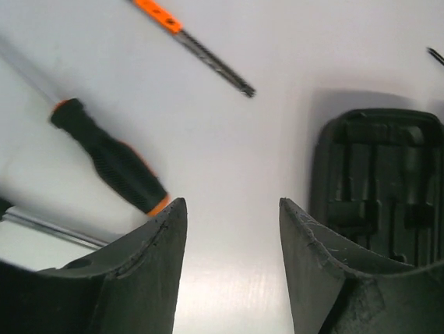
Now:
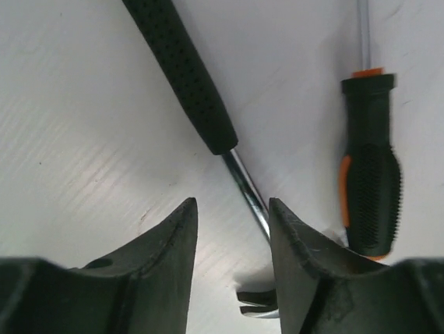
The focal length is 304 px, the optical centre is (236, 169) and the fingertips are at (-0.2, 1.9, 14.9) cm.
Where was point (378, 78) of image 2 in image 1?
[66, 106]
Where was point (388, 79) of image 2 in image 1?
[74, 103]
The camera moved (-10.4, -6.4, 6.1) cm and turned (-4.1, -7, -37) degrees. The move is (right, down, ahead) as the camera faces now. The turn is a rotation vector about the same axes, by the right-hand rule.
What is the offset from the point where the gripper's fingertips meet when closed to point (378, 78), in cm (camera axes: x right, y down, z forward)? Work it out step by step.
In image 1: (66, 106)
Lens distortion: small
Without the rotation = (66, 106) rotated by (4.1, 7, 37) degrees = (181, 11)
Shift in x = 181 - 378 = -197 px
Pixels from centre = 181 - 236 = -55 px
Depth = (focal length · move right - pixels from centre · move ahead) / shift = (304 · (-10.4) - (-55) · 6.1) / (-197) = (-3161.6 - (-335.5)) / (-197) = -2826.1 / (-197) = 14.3 cm
Right of the camera = (x - centre x) · depth / focal length = (378 - 236) · 14.3 / 304 = 6.7 cm
Down from the camera = (y - centre y) · depth / focal length = (78 - 169) · 14.3 / 304 = -4.3 cm
From the fingertips = (right, down, depth) - fingertips = (6.7, -4.3, 14.3) - (-0.2, 1.9, 14.9) = (6.9, -6.2, -0.6) cm
If I closed now, would that point be between the fingertips? no
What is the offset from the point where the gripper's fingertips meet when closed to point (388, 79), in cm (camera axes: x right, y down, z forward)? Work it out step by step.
In image 1: (74, 103)
Lens distortion: small
Without the rotation = (74, 103) rotated by (4.1, 7, 37) degrees = (189, 12)
Shift in x = 189 - 388 = -199 px
Pixels from centre = 189 - 236 = -47 px
Depth = (focal length · move right - pixels from centre · move ahead) / shift = (304 · (-10.4) - (-47) · 6.1) / (-199) = (-3161.6 - (-286.7)) / (-199) = -2874.9 / (-199) = 14.4 cm
Right of the camera = (x - centre x) · depth / focal length = (388 - 236) · 14.4 / 304 = 7.2 cm
Down from the camera = (y - centre y) · depth / focal length = (79 - 169) · 14.4 / 304 = -4.3 cm
From the fingertips = (right, down, depth) - fingertips = (7.2, -4.3, 14.4) - (-0.2, 1.9, 14.9) = (7.4, -6.2, -0.5) cm
If I closed now, would that point be between the fingertips? no
